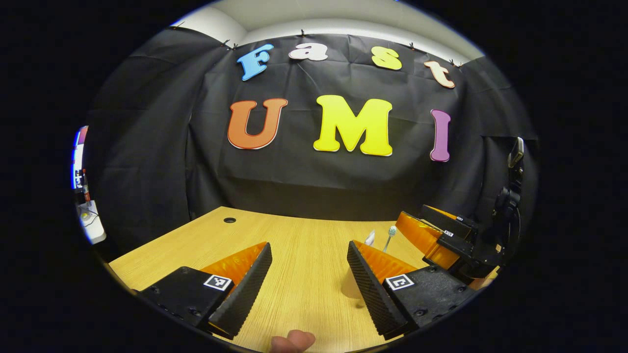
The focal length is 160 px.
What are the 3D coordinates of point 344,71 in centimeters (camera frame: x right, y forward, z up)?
(15.8, 60.1, 61.4)

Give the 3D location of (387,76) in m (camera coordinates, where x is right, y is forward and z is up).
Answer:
(0.396, 0.588, 0.623)

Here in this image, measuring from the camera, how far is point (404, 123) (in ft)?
1.989

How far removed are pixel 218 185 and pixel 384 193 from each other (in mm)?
768

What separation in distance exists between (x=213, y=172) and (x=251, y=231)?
1.243 feet

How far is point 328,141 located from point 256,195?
41.3 cm

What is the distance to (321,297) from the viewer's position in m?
0.237

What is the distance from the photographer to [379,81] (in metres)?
0.595

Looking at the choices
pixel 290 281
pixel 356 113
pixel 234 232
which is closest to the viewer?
pixel 290 281

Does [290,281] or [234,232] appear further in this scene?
[234,232]

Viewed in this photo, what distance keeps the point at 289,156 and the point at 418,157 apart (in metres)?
0.595

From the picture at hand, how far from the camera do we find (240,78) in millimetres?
637

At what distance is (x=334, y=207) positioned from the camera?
65.3 centimetres

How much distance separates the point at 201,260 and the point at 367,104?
884 mm

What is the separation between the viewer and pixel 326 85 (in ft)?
2.021

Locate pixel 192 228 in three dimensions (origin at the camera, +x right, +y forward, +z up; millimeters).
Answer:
(-420, 403, -194)

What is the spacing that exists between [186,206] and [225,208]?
0.691 ft

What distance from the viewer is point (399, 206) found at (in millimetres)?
648

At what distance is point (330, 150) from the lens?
25.20 inches

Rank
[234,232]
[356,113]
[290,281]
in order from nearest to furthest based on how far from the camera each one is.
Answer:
[290,281] → [234,232] → [356,113]

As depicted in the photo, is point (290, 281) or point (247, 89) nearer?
point (290, 281)

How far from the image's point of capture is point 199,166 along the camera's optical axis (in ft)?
1.995
